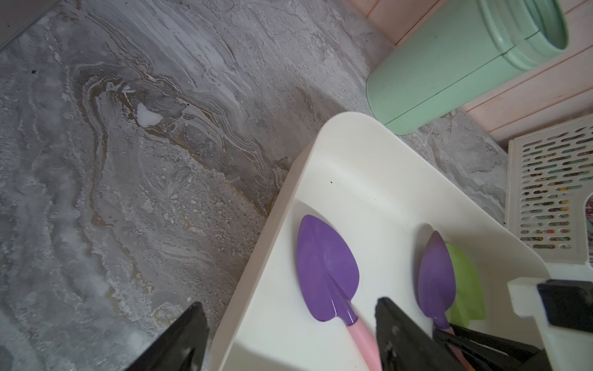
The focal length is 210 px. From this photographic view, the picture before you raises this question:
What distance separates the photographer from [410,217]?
26.3 cm

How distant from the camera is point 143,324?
6.22 inches

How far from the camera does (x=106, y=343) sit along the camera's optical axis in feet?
0.487

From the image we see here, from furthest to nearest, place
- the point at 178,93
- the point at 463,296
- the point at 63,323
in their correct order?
the point at 463,296
the point at 178,93
the point at 63,323

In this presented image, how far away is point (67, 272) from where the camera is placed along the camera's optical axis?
148mm

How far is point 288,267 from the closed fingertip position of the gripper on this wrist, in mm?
108

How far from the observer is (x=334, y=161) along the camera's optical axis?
0.228 metres

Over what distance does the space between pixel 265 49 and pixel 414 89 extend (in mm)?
177

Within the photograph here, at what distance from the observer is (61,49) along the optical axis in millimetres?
171

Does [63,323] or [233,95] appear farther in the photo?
[233,95]

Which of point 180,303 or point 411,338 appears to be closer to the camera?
point 411,338

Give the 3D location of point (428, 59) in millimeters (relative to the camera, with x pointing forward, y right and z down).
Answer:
(215, 142, -126)

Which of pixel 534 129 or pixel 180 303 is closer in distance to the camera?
pixel 180 303

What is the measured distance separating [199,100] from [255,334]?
210 mm

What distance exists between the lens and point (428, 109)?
24.4cm

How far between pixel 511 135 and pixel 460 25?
371mm

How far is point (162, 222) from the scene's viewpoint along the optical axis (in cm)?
17.5

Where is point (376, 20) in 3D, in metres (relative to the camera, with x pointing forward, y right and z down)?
(0.345, 0.142, -0.263)

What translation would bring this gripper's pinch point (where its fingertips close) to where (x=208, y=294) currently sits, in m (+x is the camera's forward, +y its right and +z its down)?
(0.082, -0.071, 0.033)

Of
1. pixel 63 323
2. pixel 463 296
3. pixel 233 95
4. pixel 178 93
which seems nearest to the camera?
pixel 63 323

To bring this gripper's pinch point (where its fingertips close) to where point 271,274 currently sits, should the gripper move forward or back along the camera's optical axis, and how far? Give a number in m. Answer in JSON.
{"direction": "forward", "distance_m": 0.099}

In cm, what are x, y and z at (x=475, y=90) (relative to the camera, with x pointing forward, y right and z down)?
(20.9, 18.5, -9.3)

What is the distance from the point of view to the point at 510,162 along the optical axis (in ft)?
1.314

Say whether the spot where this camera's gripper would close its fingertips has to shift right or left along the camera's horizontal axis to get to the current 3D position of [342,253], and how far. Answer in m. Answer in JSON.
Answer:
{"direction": "right", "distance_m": 0.051}

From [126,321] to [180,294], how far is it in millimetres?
37

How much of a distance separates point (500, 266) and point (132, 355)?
0.407 metres

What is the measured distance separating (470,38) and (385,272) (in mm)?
229
